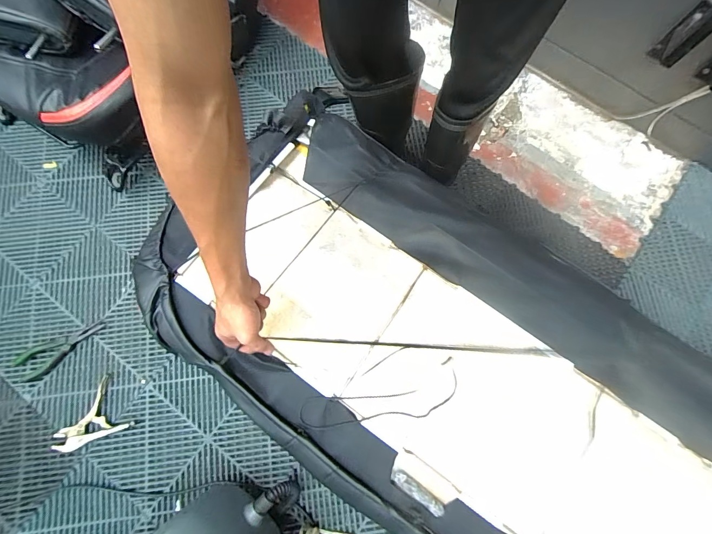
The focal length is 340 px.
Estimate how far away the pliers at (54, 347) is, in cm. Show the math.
Opposite edges: (22, 377), (99, 331)
Real size parallel to the image plane ≈ 21.4 cm
Apparent size = √((99 - 22)² + (377 - 331)²) = 90 px
Distance from the camera = focal length · real size / apparent size = 340 · 21.4 / 90 = 80.8 cm
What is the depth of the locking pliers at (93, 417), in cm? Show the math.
Opposite edges: (108, 374), (52, 450)
Real size parallel to the image plane ≈ 21.6 cm
Apparent size = √((108 - 52)² + (450 - 374)²) = 94 px
Distance from the camera = focal length · real size / apparent size = 340 · 21.6 / 94 = 78.1 cm
